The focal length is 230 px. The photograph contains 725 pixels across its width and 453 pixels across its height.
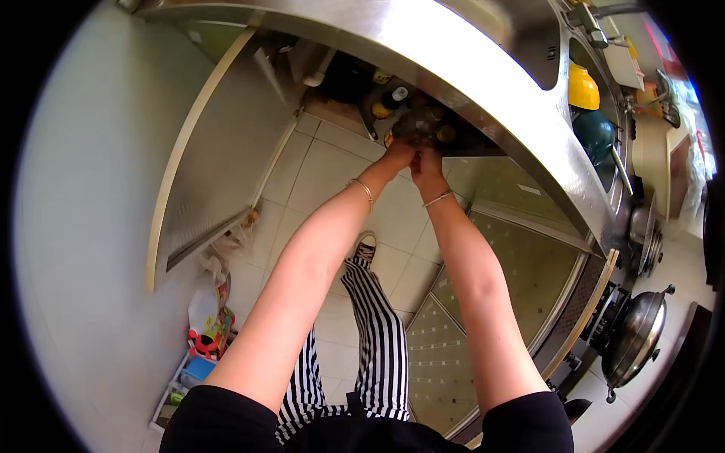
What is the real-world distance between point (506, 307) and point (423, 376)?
74.0cm

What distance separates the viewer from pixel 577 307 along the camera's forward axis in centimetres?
51.7

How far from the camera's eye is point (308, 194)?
0.898 m

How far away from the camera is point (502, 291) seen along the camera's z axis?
0.278 meters

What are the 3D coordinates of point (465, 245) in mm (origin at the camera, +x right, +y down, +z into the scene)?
(144, 20, 327)

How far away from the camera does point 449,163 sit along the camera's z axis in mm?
946

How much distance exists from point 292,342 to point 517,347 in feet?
0.794

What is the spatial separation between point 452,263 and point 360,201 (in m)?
0.170

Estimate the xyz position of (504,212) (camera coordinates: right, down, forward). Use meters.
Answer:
(0.505, -0.075, 0.764)

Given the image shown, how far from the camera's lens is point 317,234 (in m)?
0.272

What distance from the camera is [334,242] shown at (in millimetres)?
288

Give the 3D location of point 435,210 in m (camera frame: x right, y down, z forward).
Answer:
(0.114, -0.038, 0.389)

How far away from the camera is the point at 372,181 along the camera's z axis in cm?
35.5

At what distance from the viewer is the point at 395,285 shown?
3.439ft

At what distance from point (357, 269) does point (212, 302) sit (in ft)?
1.934

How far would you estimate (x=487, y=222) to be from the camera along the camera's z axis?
820 millimetres
